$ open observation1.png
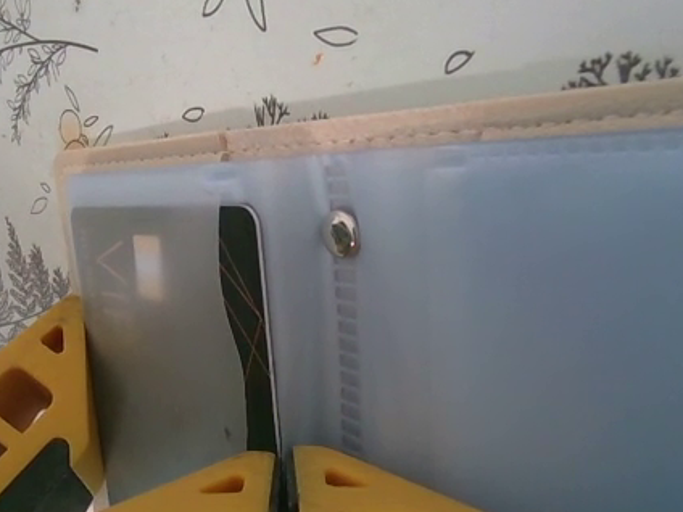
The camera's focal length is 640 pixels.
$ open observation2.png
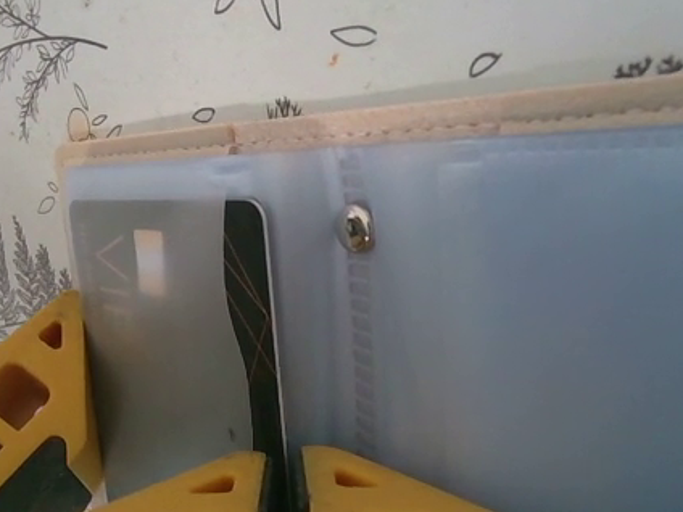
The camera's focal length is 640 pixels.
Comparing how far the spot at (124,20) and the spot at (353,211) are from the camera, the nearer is the spot at (353,211).
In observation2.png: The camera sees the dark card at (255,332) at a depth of 10 centimeters.
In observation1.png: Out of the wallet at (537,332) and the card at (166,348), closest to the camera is the wallet.
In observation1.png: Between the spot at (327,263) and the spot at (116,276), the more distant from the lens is the spot at (116,276).
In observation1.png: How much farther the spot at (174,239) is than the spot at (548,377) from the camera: 3 centimeters.
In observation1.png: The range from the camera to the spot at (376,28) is 9 centimeters.
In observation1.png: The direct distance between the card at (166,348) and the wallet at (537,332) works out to 7 centimeters.
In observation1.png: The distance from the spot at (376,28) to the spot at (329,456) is 6 centimeters.
